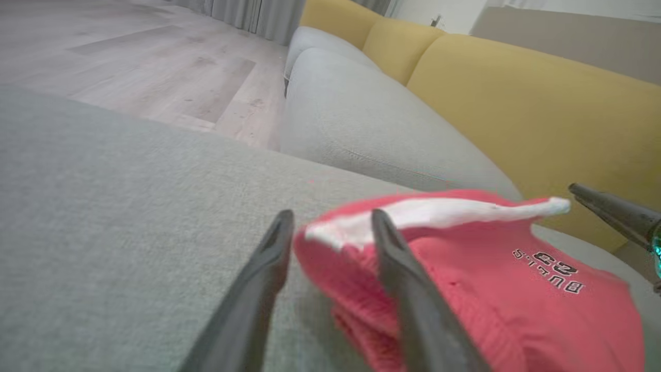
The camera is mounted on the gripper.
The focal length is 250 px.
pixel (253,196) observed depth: 7 inches.
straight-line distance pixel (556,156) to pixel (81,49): 73 inches.
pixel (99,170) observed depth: 6 inches.
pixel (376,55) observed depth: 77 inches.
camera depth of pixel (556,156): 24 inches.
